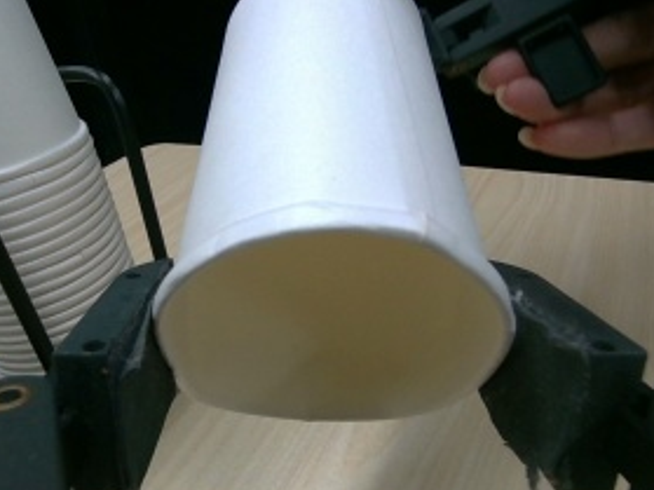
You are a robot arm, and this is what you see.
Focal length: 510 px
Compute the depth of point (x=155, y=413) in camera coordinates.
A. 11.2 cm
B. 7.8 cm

B.

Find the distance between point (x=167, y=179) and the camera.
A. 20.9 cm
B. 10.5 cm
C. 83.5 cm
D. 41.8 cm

D.

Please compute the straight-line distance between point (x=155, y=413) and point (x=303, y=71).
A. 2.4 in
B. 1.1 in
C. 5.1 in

A.

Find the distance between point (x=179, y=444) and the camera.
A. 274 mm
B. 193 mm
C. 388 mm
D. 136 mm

B.

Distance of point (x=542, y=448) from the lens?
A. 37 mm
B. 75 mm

B.

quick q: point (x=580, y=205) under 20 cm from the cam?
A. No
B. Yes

A.

